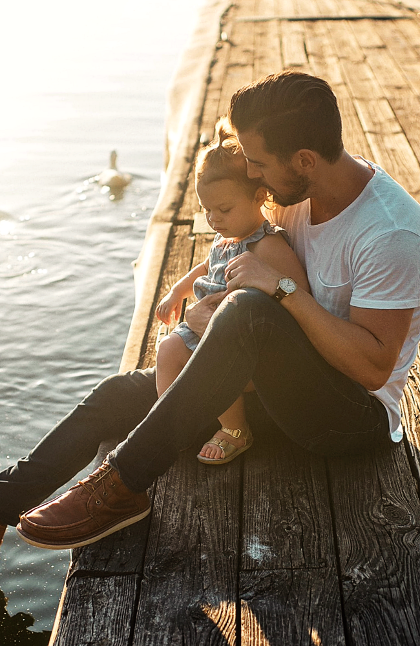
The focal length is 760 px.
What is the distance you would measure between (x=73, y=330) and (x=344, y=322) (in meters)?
4.22

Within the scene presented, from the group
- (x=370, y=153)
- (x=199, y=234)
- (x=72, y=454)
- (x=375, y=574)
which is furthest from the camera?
(x=370, y=153)

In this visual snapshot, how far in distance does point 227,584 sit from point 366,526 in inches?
17.6

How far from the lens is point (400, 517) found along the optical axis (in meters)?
2.22

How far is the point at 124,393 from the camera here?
2.59 meters

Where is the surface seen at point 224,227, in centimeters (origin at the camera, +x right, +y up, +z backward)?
(5, 31, -244)

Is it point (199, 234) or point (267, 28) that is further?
point (267, 28)

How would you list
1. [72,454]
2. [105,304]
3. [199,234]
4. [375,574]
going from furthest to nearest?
[105,304] > [199,234] > [72,454] > [375,574]

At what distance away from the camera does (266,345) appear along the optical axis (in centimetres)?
216

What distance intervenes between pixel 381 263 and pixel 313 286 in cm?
33

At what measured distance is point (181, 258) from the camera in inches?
153

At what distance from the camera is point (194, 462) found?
2.52 metres

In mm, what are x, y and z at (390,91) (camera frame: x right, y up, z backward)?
(1552, 1991, -6508)

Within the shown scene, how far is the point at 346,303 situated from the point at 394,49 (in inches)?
255

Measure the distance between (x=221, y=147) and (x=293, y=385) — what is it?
0.78 meters

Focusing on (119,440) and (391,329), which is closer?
(391,329)

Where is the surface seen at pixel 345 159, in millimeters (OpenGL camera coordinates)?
(393, 474, -2197)

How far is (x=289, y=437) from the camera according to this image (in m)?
2.42

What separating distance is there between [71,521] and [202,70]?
239 inches

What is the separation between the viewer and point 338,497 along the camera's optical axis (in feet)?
7.59

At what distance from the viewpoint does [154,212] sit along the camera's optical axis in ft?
15.0

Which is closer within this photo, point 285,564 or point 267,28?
point 285,564

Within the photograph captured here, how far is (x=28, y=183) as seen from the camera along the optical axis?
29.9ft
